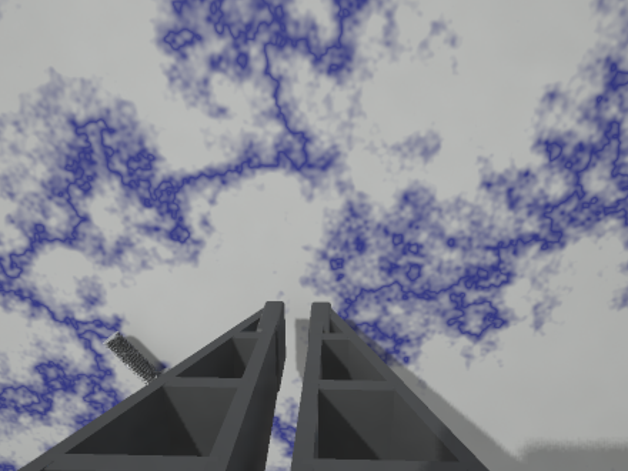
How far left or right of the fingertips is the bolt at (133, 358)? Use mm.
It's 52 millimeters left.
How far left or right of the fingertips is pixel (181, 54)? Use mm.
It's 29 millimeters left.
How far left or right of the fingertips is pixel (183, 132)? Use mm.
It's 31 millimeters left.
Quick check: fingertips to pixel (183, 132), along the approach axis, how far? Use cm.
1.0 centimeters from the fingertips.
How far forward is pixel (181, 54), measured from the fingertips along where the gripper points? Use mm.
Approximately 9 millimeters.
